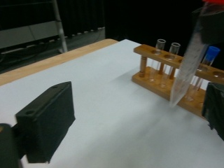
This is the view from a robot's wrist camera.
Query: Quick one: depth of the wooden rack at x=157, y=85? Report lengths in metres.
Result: 0.328 metres
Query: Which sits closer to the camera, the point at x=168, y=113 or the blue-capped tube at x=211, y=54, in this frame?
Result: the blue-capped tube at x=211, y=54
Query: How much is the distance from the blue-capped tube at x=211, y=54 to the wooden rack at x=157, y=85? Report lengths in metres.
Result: 0.127 metres
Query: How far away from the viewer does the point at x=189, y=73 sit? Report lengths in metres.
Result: 0.144 metres
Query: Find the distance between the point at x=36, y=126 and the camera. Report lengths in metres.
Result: 0.064 metres
